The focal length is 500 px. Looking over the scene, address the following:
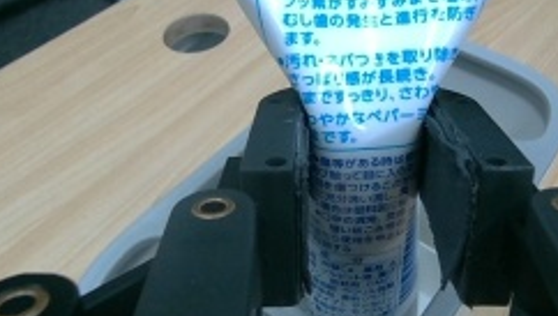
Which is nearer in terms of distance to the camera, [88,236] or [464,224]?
[464,224]

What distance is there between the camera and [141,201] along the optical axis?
285 mm

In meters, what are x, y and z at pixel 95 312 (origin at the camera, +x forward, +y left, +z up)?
(0.068, 0.024, -0.020)

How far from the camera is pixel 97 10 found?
1.63 m

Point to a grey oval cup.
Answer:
(526, 102)

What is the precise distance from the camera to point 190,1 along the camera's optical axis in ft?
1.37

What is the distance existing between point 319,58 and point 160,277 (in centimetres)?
5.1

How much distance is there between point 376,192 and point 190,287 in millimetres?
53

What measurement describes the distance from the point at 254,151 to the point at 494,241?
0.04 metres

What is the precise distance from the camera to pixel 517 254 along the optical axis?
7.9 cm

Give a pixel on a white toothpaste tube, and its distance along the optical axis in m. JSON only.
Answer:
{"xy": [360, 40], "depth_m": 0.092}

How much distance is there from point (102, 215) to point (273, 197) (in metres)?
0.22

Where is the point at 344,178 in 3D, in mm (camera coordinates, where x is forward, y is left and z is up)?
(102, -14, -4)

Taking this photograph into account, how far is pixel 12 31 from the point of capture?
1592 mm

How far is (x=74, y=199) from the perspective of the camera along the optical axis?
0.958ft

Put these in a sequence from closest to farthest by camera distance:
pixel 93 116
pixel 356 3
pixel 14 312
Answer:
pixel 14 312 → pixel 356 3 → pixel 93 116

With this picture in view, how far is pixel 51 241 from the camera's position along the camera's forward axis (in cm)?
27.5

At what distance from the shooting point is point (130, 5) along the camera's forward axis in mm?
420

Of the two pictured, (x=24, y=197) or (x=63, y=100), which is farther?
(x=63, y=100)
